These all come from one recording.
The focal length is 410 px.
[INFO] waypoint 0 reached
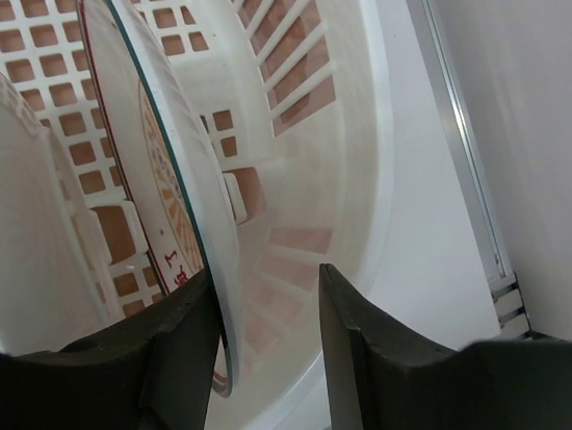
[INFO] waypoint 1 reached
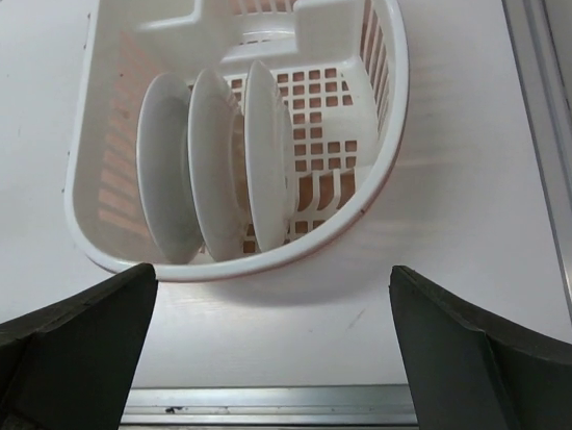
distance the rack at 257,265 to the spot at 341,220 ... 7.9 centimetres
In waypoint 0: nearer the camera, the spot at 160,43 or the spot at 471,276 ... the spot at 160,43
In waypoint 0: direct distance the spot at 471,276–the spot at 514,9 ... 26.0 centimetres
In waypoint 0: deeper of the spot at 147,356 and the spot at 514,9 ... the spot at 514,9
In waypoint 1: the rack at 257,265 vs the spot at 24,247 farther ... the spot at 24,247
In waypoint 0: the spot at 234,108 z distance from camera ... 33.3 centimetres
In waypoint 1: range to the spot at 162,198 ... 35.4 centimetres
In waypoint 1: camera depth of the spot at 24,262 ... 57.1 centimetres
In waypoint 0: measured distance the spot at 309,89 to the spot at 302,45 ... 2.7 centimetres
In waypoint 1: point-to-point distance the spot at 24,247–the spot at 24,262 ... 2.1 centimetres
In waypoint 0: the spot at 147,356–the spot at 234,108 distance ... 28.5 centimetres
